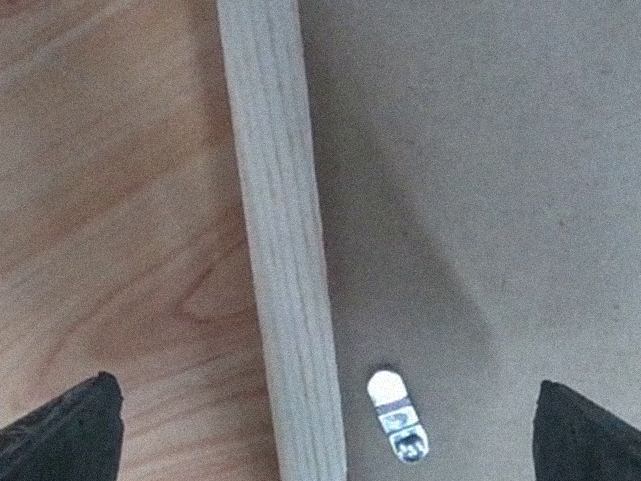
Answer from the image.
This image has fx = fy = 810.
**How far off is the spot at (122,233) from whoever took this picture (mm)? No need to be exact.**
About 165 mm.

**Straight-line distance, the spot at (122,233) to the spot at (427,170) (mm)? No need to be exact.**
About 63 mm.

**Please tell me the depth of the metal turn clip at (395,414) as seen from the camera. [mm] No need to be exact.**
About 176 mm.

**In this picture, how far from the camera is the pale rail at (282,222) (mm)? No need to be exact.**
About 162 mm.

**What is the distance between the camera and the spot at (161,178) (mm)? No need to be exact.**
About 161 mm.

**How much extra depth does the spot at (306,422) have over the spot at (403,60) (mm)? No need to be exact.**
About 24 mm.

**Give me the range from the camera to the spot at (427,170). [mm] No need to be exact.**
About 160 mm.

